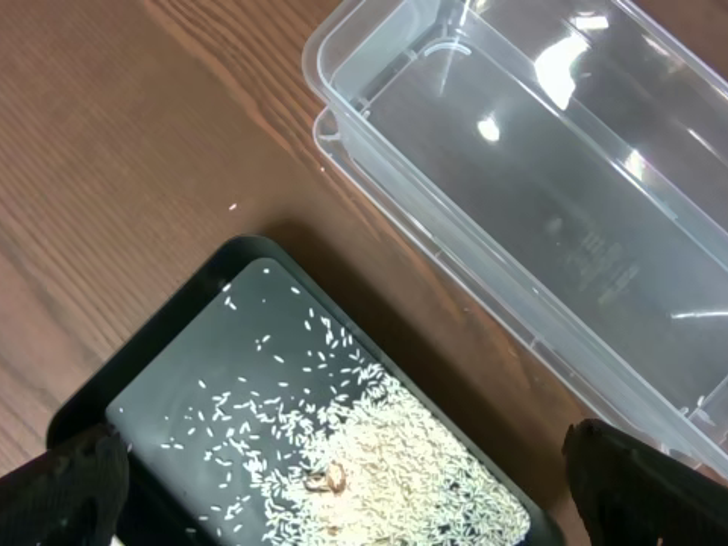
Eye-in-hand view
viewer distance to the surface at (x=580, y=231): 13 inches
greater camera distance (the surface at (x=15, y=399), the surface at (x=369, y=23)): the surface at (x=15, y=399)
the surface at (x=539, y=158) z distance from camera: 13 inches
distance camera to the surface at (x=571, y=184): 13 inches
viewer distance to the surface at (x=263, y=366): 13 inches
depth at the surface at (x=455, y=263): 13 inches
